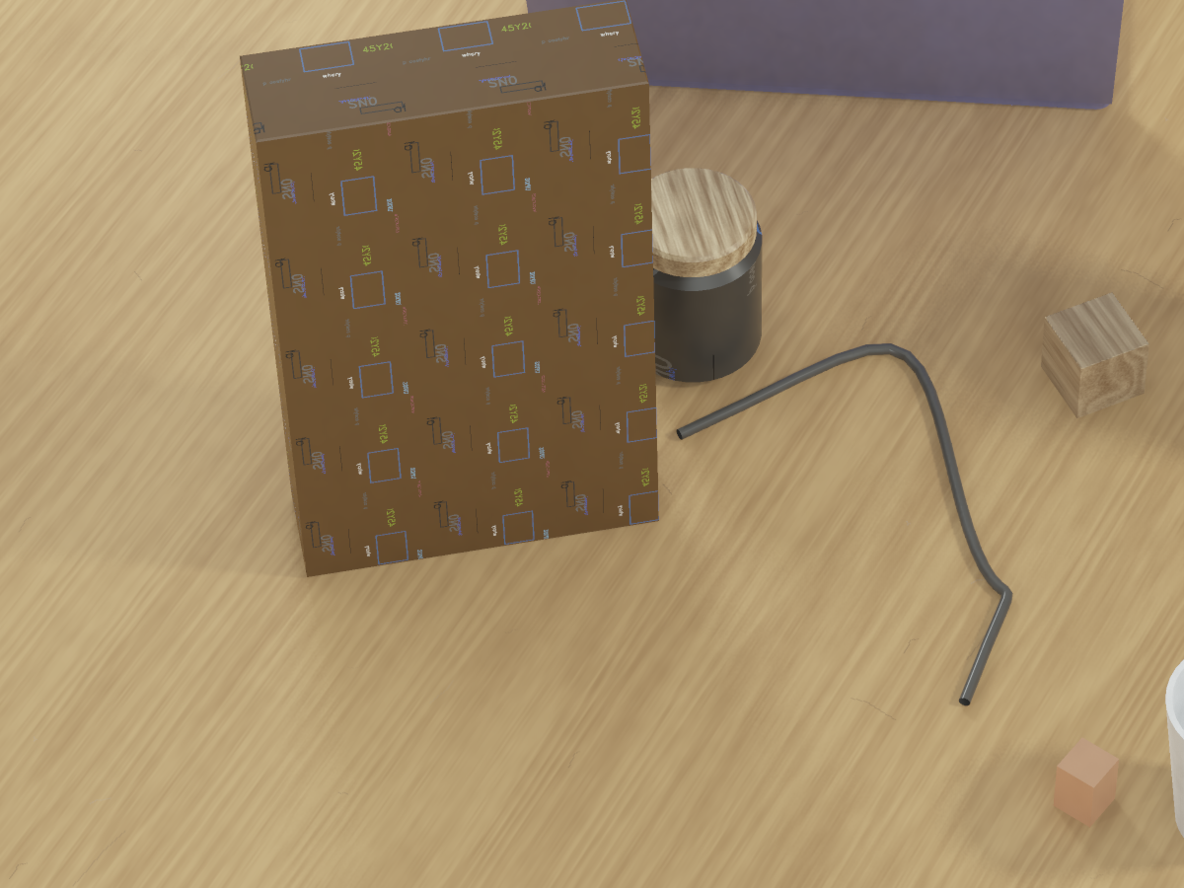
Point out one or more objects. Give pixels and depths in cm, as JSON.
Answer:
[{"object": "block", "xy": [1085, 781], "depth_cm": 215.1}, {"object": "cube", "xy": [1094, 355], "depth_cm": 231.2}]

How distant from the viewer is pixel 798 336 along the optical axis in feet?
7.797

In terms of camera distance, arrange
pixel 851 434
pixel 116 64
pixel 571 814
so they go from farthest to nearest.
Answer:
pixel 116 64
pixel 851 434
pixel 571 814

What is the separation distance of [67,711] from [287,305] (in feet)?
0.814

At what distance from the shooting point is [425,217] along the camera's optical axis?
6.892ft

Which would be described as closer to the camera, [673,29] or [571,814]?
[571,814]

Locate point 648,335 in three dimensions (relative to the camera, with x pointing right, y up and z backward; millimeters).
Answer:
(27, 51, -2191)

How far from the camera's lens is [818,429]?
2336mm

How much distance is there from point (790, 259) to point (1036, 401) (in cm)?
15.8

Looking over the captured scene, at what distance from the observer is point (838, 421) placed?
92.08 inches

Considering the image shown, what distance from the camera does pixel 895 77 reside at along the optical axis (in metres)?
2.459

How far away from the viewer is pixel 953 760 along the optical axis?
7.220 ft

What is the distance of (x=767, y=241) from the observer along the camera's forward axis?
7.940 feet

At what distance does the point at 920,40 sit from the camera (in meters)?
2.414

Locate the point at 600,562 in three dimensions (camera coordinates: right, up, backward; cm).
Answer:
(0.4, -5.9, -228.4)

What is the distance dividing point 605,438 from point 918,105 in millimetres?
344

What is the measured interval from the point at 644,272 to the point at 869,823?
28.2 cm

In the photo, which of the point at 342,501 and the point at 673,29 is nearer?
the point at 342,501
